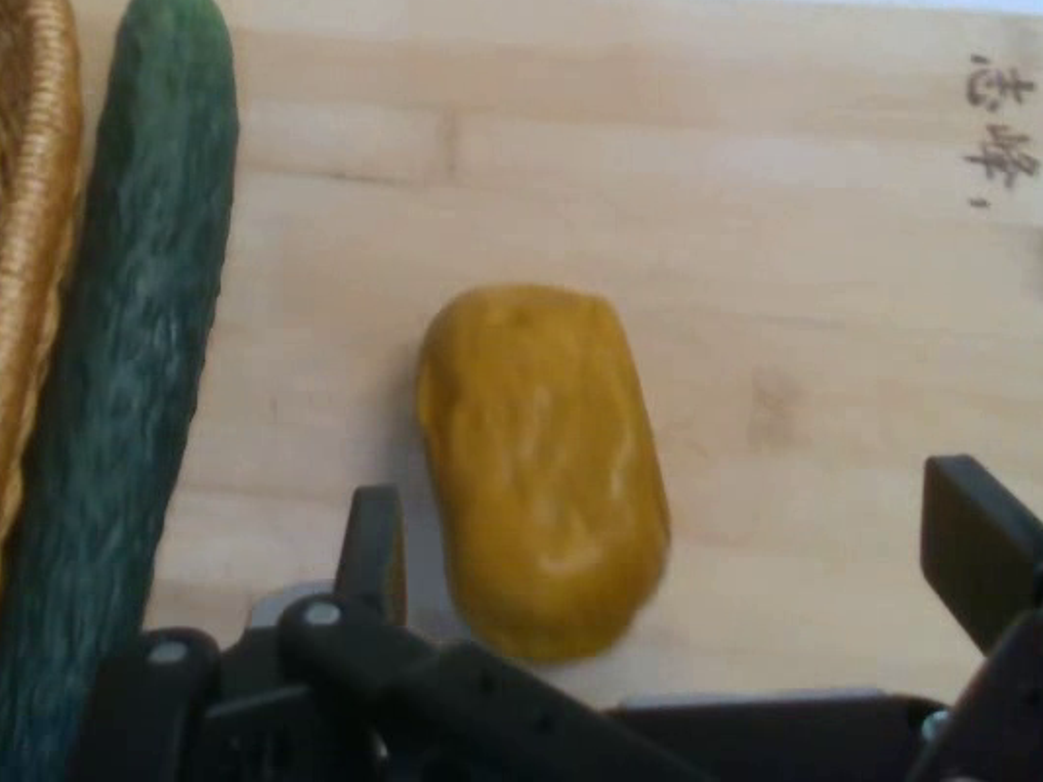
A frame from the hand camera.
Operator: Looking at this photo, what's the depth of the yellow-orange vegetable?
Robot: 27.5 cm
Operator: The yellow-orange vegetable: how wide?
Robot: 5.3 cm
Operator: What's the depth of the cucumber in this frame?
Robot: 29.0 cm
